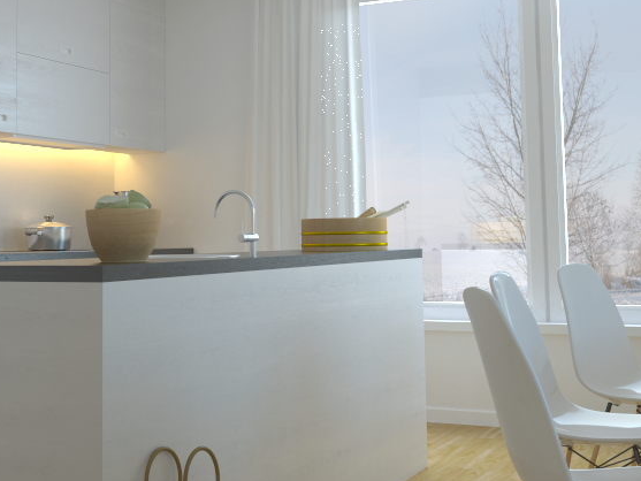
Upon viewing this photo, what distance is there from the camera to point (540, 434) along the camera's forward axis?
6.70ft

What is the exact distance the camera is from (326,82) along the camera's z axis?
580 centimetres

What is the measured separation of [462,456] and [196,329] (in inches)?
92.7

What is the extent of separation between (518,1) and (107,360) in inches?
150

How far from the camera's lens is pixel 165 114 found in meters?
6.34

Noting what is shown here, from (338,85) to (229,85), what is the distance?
761 mm

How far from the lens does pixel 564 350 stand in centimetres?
538

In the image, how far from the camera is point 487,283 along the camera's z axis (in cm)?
563

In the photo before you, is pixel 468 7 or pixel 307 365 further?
pixel 468 7

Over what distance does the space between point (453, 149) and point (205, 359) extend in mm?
3153

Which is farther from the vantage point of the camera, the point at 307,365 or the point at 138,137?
the point at 138,137

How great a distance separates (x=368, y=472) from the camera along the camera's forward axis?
3.96 meters

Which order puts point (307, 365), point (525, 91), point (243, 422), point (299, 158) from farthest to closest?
point (299, 158)
point (525, 91)
point (307, 365)
point (243, 422)

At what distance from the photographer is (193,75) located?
626 cm

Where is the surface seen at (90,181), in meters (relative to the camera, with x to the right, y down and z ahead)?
(-1.43, -0.37, 6.27)

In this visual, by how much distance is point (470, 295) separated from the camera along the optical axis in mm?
2224

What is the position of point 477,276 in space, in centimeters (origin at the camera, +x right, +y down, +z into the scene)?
(85, 19, 565)

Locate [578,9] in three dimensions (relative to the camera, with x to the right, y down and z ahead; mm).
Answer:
(1375, -1231, 5405)

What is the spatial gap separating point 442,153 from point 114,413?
11.8 ft

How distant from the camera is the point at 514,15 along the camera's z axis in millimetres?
5538

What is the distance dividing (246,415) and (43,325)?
0.80 metres

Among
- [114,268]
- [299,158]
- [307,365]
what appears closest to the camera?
[114,268]

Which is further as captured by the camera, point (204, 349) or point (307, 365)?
point (307, 365)
